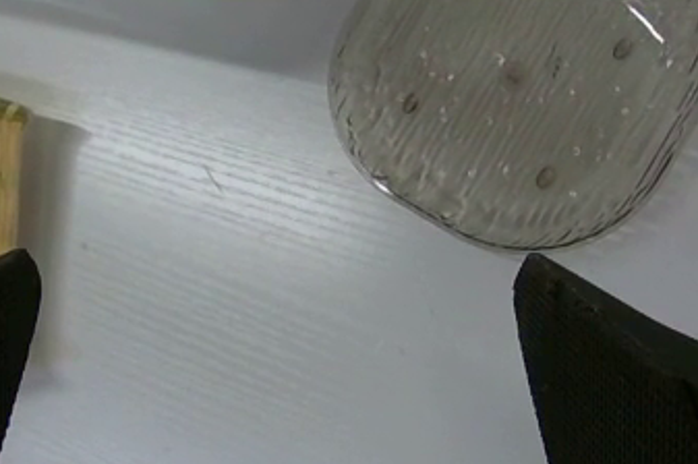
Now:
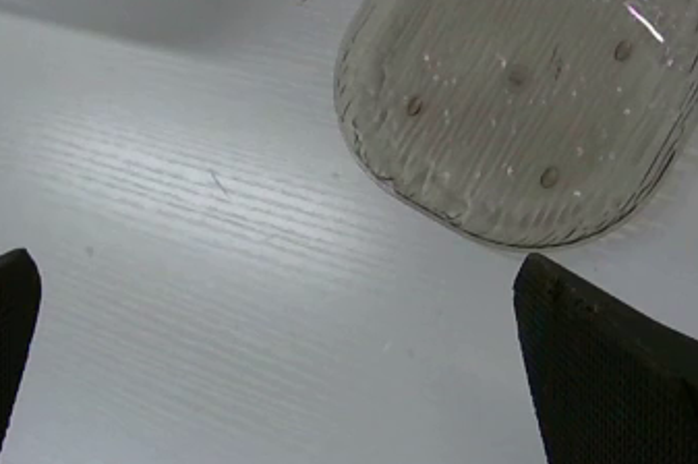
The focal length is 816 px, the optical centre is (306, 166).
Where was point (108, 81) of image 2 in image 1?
[103, 75]
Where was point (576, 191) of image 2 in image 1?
[573, 192]
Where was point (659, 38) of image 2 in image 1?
[659, 37]
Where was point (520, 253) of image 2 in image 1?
[517, 254]
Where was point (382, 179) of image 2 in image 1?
[376, 177]
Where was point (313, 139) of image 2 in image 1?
[308, 136]
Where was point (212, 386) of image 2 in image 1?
[206, 383]
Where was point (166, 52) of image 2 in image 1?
[161, 46]
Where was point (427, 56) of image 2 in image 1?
[424, 53]
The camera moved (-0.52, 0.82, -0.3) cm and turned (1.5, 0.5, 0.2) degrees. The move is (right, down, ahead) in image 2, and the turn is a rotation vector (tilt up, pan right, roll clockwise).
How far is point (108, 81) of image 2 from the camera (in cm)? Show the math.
Match in image 1: (103, 75)
Lens distortion: small
With the camera's turn undone = (103, 75) rotated by (-1.5, -0.5, -0.2) degrees = (96, 97)
Parallax in y = 97 - 81 = 16 px
Pixels from centre = 97 - 166 = -69 px
Depth = (focal length * move down - pixels from centre * move ahead) / parallax = (816 * 0.82 - (-69) * (-0.3)) / 16 = (669.12 - 20.7) / 16 = 648.42 / 16 = 40.5 cm
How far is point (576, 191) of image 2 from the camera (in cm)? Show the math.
Match in image 1: (573, 192)
Lens distortion: small
With the camera's turn undone = (573, 192) rotated by (-1.5, -0.5, -0.2) degrees = (566, 212)
Parallax in y = 212 - 191 = 21 px
Pixels from centre = 212 - 166 = 46 px
Depth = (focal length * move down - pixels from centre * move ahead) / parallax = (816 * 0.82 - 46 * (-0.3)) / 21 = (669.12 - (-13.8)) / 21 = 682.92 / 21 = 32.5 cm
